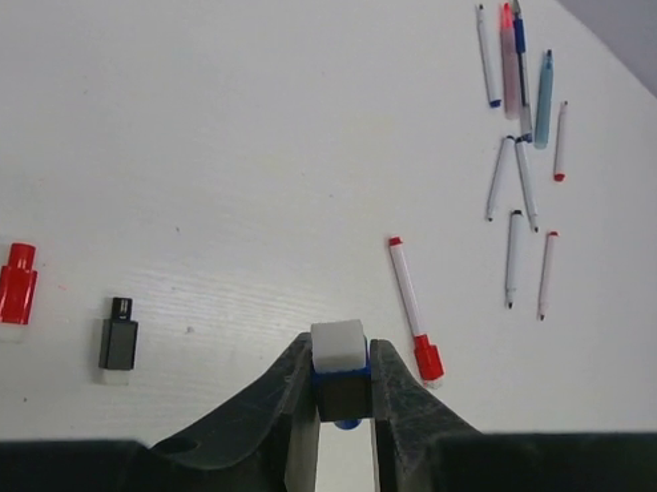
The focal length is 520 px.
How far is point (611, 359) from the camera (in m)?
0.569
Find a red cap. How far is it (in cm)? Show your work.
Location: (15, 289)
Opposite edges: (9, 323), (25, 243)
Size in pixels = sqrt((25 - 9)**2 + (323 - 243)**2) = 82 px
True size ~ 3.3 cm
Distance from the camera = focal length * true size / size in pixels = 520 * 3.3 / 82 = 20.9 cm
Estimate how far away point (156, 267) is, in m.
0.259
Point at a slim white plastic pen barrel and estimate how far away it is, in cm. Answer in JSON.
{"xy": [515, 232], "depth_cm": 45.6}
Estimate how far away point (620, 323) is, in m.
0.588
